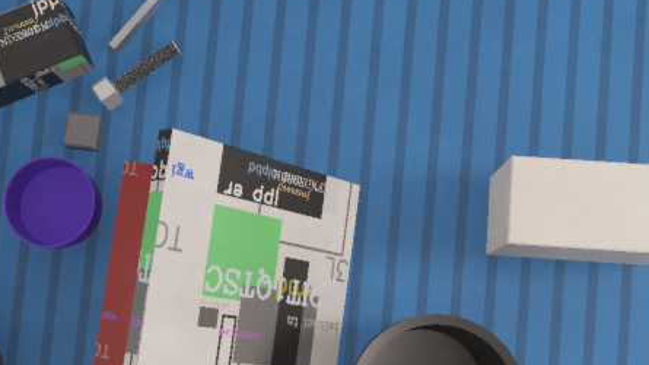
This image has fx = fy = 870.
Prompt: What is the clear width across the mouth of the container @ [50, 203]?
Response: 47mm

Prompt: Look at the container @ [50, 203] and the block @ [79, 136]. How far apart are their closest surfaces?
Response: 10mm

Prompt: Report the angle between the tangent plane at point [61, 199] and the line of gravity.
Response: 90°

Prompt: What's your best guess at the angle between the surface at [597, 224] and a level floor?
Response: 0°

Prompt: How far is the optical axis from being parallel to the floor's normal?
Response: 10°

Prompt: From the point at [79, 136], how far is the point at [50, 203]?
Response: 41mm

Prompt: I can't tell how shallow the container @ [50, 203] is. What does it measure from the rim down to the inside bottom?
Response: 18mm

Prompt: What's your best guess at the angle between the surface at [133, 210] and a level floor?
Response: 0°

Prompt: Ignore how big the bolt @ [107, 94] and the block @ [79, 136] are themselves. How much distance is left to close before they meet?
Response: 5mm

